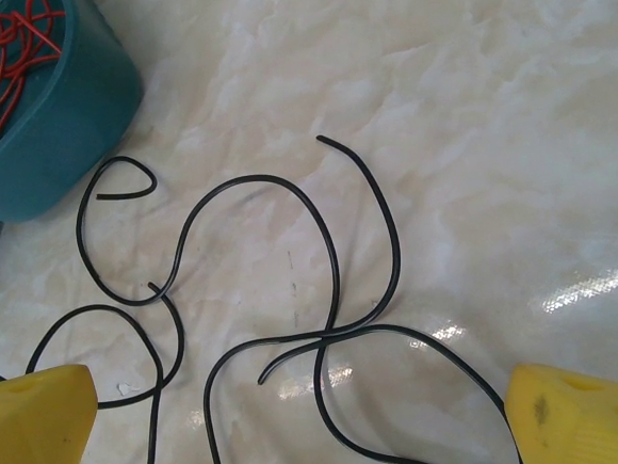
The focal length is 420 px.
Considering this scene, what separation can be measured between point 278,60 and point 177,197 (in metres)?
0.099

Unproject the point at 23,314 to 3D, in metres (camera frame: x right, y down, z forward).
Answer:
(-0.195, 0.056, 0.279)

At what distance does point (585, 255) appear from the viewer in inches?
6.49

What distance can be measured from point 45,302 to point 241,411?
0.162m

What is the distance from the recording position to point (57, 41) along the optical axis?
30.5 centimetres

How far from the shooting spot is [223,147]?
9.43 inches

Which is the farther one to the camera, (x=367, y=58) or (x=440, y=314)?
(x=367, y=58)

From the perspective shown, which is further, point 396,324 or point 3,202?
point 3,202

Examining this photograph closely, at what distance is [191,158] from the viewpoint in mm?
247

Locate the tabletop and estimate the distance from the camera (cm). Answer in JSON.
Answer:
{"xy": [490, 127], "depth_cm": 18.6}

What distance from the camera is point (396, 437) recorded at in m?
0.179

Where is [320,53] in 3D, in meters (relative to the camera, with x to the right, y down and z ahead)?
(0.006, -0.097, 0.226)

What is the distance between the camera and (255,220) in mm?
223

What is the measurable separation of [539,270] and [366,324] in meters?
0.075

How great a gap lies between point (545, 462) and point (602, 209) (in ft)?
0.392

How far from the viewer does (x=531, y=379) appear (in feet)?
0.287

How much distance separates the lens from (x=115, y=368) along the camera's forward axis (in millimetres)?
242

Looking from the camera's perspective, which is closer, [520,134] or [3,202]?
[520,134]
